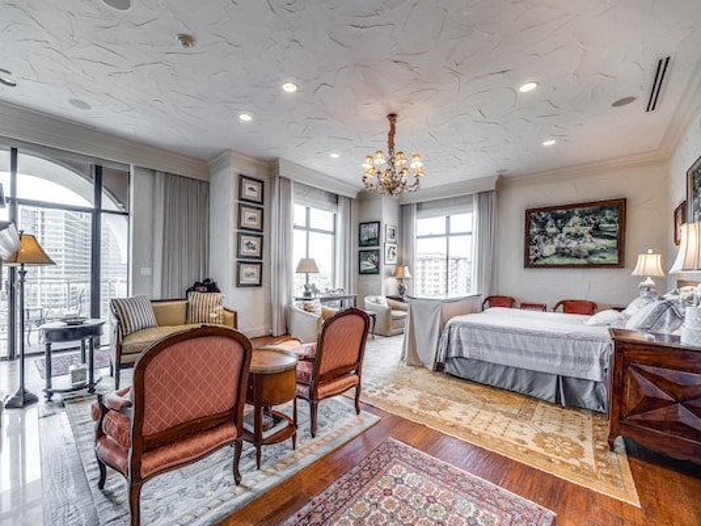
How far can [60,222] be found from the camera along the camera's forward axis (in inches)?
163

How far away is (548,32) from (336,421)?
3443mm

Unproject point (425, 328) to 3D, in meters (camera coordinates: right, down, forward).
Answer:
(0.94, 0.86, 4.16)

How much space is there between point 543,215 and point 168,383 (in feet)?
21.0

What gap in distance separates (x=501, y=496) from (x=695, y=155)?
4051mm

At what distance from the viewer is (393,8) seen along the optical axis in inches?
88.8

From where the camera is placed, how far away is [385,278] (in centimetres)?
730

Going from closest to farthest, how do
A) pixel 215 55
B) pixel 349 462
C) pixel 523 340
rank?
1. pixel 349 462
2. pixel 215 55
3. pixel 523 340

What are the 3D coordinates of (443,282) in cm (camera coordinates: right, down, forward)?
(203, 45, 725)

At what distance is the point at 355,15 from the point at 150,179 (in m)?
4.09

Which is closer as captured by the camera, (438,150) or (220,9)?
(220,9)

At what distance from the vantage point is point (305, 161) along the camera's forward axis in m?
5.53

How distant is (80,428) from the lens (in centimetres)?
225

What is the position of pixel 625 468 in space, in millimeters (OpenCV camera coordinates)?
(1761, 1336, 2172)

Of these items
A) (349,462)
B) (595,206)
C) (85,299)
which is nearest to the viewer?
(349,462)

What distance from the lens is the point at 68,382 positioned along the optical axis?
3098 mm

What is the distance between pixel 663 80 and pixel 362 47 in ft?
9.36

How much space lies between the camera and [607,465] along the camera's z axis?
2203 mm

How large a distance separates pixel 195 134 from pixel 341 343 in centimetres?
369

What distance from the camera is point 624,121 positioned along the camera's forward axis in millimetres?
4095

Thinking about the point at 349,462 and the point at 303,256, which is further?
the point at 303,256

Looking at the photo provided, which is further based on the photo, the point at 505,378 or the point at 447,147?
the point at 447,147

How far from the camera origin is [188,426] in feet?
4.84
